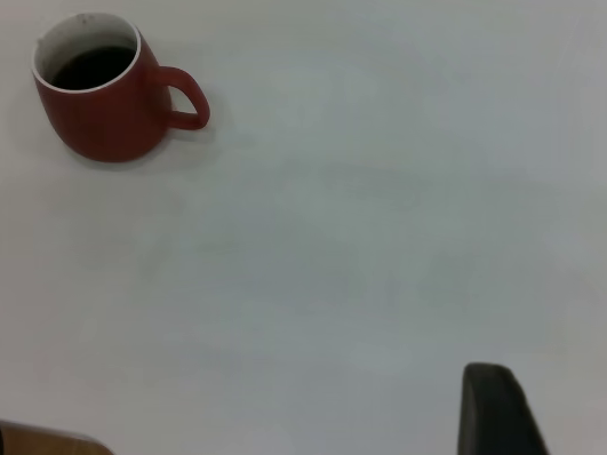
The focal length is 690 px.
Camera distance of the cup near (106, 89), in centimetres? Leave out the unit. 50.8
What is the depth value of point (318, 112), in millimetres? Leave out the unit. 602
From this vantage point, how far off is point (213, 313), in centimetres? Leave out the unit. 51.6
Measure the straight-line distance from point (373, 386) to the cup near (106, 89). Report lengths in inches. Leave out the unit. 11.2
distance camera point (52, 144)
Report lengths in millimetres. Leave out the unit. 592
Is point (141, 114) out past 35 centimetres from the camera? yes
